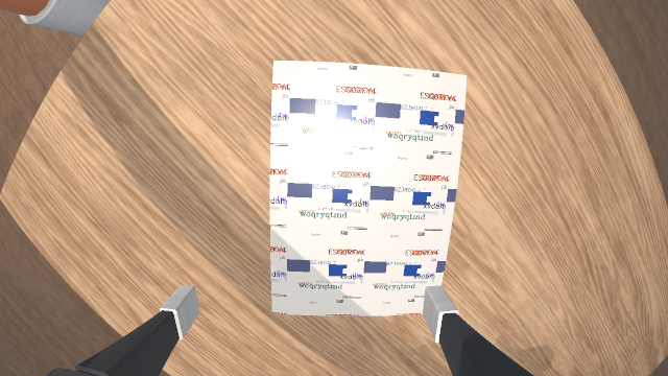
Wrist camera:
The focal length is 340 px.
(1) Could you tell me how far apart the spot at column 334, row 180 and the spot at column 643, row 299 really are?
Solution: 25.3 inches
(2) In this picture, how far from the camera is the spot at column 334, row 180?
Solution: 14.5 inches
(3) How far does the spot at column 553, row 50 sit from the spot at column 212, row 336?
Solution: 22.6 inches
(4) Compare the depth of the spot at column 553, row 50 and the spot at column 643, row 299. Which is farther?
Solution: The spot at column 643, row 299
